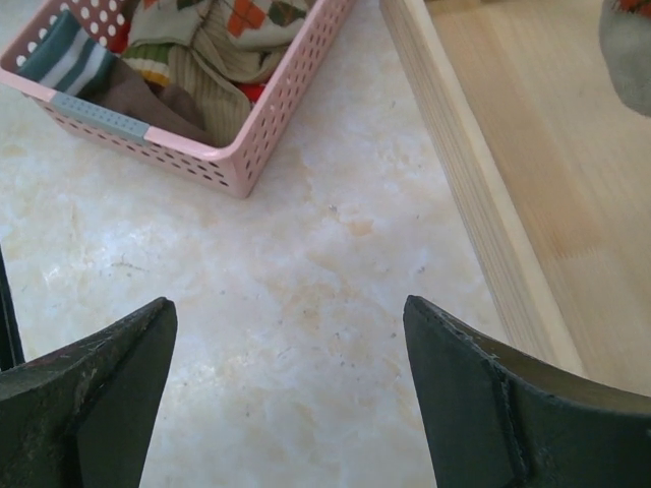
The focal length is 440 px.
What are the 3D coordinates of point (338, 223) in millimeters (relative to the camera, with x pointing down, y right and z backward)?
(-17, 10, -358)

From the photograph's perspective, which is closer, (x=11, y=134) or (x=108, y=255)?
(x=108, y=255)

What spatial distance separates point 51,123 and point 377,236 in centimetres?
31.7

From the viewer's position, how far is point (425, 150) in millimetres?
383

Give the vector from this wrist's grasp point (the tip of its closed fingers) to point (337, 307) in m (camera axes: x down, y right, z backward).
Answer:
(0.026, 0.021, -0.184)

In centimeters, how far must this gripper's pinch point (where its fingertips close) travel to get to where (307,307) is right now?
18.6

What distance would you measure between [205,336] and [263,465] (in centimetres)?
9.9

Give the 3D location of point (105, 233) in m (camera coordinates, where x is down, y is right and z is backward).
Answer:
(-0.009, -0.182, -0.353)

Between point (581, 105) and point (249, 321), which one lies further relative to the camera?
point (581, 105)

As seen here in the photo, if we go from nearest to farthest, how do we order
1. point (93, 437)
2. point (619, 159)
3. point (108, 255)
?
1. point (93, 437)
2. point (108, 255)
3. point (619, 159)

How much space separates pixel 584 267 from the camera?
0.34 metres

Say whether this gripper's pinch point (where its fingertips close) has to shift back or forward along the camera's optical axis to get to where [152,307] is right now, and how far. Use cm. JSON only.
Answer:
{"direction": "back", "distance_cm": 1.9}

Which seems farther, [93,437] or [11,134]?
[11,134]

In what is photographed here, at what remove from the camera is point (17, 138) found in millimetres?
387

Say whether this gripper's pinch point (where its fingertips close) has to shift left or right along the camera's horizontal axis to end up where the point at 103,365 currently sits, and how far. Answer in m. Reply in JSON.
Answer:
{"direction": "left", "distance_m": 0.035}

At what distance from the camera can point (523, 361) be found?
0.313ft

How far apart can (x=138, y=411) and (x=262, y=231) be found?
24.9 cm

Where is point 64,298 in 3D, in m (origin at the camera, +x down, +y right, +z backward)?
(0.043, -0.205, -0.333)

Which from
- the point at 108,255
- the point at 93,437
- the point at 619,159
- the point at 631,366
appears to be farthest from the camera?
the point at 619,159

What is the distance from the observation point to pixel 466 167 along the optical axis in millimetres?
333

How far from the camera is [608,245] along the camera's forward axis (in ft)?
1.14

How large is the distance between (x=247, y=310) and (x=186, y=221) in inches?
3.65

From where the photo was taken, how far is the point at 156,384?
0.13 meters

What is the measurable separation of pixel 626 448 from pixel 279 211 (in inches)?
12.63

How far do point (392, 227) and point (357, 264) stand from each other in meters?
0.04

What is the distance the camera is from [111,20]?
393 millimetres

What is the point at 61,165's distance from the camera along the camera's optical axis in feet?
1.24
